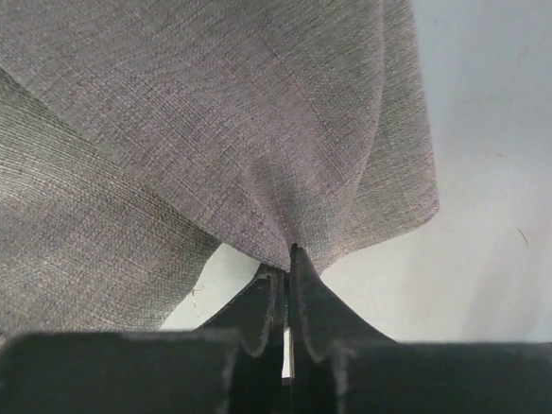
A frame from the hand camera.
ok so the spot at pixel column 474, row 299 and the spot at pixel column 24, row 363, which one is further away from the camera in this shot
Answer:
The spot at pixel column 474, row 299
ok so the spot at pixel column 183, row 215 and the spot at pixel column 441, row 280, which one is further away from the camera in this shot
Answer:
The spot at pixel column 441, row 280
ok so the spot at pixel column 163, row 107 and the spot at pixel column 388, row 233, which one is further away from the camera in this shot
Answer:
The spot at pixel column 388, row 233
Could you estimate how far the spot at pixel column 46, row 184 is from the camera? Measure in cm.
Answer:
12.0 cm
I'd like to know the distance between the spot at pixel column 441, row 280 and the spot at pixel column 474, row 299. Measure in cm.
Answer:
3.0 cm
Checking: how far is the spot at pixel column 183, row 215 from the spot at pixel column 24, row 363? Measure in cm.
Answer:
9.7 cm
